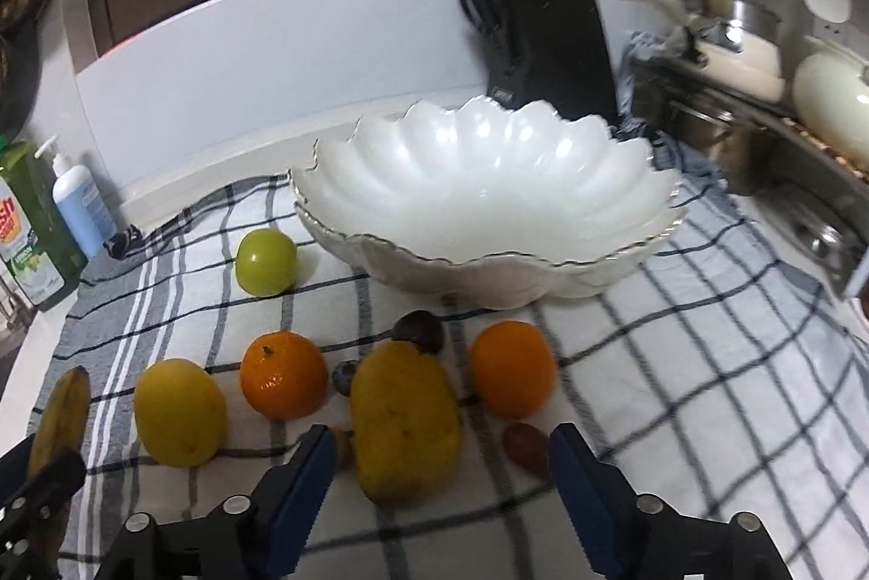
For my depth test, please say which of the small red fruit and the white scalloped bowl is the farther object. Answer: The white scalloped bowl
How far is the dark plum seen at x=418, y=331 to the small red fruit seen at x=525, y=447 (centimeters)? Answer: Roughly 8.2 centimeters
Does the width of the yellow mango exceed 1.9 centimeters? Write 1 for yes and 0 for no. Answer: 1
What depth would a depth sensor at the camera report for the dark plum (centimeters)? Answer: Roughly 19.9 centimeters
